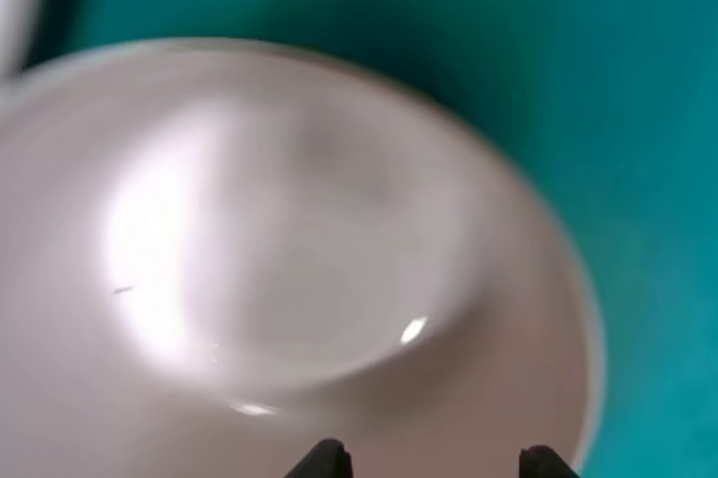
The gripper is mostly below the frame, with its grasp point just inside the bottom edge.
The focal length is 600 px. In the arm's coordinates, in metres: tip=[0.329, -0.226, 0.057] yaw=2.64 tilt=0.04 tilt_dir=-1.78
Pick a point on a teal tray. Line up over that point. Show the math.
Teal tray: pixel (579, 34)
Where the gripper would land: (436, 301)
Error right in the picture ~ 0.029 m
Error up in the picture ~ 0.062 m
Picture right, in the arm's axes = (cos(yaw), sin(yaw)) = (cos(2.64), sin(2.64)) = (-0.877, 0.481)
Picture up, in the arm's axes = (-sin(yaw), cos(yaw)) = (-0.481, -0.877)
Move = error right * picture right + error up * picture up = 0.029 * (-0.877, 0.481) + 0.062 * (-0.481, -0.877) = (-0.055, -0.040) m
New position = tip + move = (0.329, -0.226) + (-0.055, -0.040) = (0.274, -0.266) m
Distance to move = sqrt((-0.055)**2 + (-0.040)**2) = 0.068 m
Lined up already (within 0.02 m)? 0.068 >= 0.02, so no
